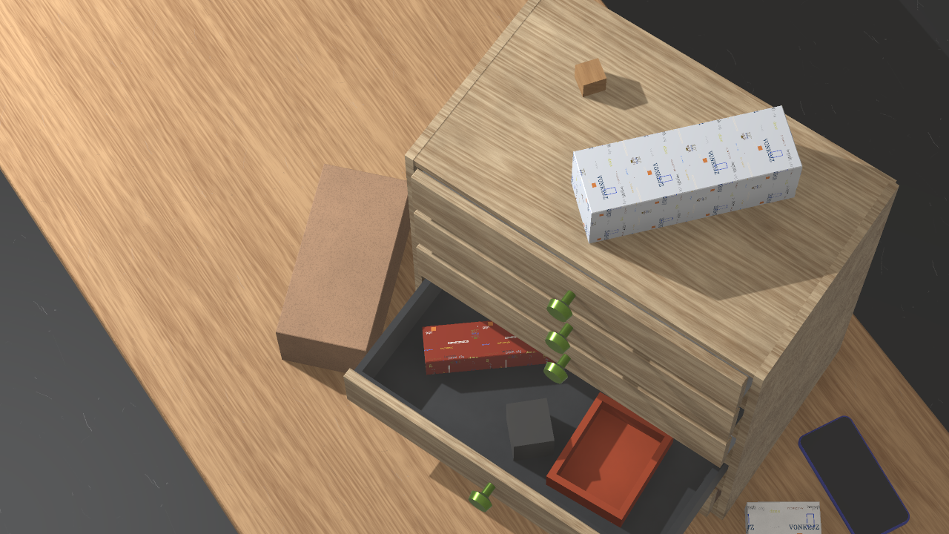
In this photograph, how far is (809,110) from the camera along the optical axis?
3.821 meters

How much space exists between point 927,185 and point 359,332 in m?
1.444

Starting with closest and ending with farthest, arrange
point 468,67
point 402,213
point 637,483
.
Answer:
point 637,483 → point 402,213 → point 468,67

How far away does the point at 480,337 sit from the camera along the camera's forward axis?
8.448ft

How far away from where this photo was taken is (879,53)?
12.678ft

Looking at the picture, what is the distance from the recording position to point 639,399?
8.017 feet

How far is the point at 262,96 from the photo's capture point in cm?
286.0

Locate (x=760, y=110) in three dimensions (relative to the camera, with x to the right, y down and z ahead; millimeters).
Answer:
(284, -155, 2268)

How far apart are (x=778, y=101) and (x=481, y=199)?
1.614 m

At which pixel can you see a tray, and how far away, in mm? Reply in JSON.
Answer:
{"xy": [609, 460], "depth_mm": 2552}

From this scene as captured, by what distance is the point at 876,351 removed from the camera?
106.79 inches

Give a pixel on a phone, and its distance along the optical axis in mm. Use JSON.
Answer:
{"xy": [853, 478], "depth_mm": 2639}

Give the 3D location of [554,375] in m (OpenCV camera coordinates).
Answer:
(0.086, 0.117, 2.461)

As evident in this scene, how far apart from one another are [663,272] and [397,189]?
526 mm

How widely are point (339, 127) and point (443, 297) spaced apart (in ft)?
1.050

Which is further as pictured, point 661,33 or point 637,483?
point 661,33

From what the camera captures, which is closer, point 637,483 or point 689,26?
point 637,483

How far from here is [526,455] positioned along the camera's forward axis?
2543 mm

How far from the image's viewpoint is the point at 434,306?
2.633 m
